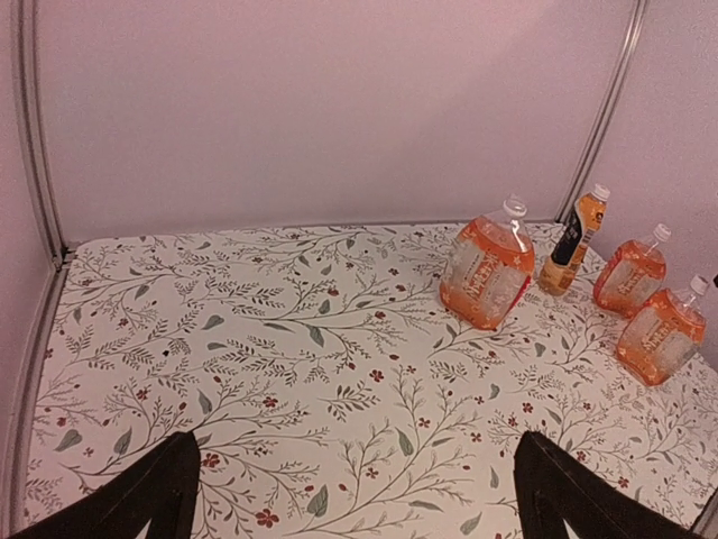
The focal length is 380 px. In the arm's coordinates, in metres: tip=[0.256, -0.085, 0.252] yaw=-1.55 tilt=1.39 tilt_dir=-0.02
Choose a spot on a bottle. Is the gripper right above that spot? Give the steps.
Bottle: at (489, 268)
Spot straight below the gripper: below the image
Gap right in the image ≈ 0.208 m
Gap up in the image ≈ 0.339 m
Image right, in the arm's axes = (cos(yaw), sin(yaw)) = (cos(-1.55), sin(-1.55)) = (0.021, -1.000)
Image up, in the arm's axes = (-sin(yaw), cos(yaw)) = (1.000, 0.021)
Move = gap right × image right + gap up × image up = 0.208 × (0.021, -1.000) + 0.339 × (1.000, 0.021) = (0.343, -0.201) m
Target = tip + move = (0.256, -0.085) + (0.343, -0.201) = (0.599, -0.286) m
Distance to move = √(0.343² + (-0.201)²) = 0.398 m
Lined up (within 0.02 m)? 0.398 ≥ 0.02, so no
